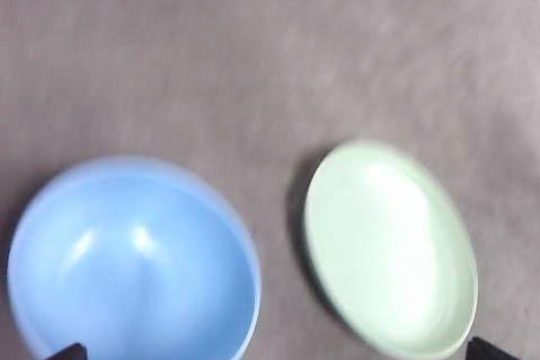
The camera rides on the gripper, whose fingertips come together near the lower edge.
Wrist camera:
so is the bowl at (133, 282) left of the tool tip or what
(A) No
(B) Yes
(B)
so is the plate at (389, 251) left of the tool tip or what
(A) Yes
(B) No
(B)
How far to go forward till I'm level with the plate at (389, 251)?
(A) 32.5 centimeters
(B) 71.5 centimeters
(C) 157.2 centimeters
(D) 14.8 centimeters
(A)
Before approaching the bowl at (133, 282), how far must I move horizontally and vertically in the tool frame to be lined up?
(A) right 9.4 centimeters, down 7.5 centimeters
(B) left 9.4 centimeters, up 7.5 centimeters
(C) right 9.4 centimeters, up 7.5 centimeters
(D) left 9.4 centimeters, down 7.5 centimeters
(D)
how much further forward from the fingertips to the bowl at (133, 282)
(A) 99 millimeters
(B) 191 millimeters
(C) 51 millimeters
(B)
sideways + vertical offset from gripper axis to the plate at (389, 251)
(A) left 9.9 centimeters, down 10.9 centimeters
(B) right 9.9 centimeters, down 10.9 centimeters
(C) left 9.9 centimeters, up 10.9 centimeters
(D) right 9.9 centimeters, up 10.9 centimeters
(B)
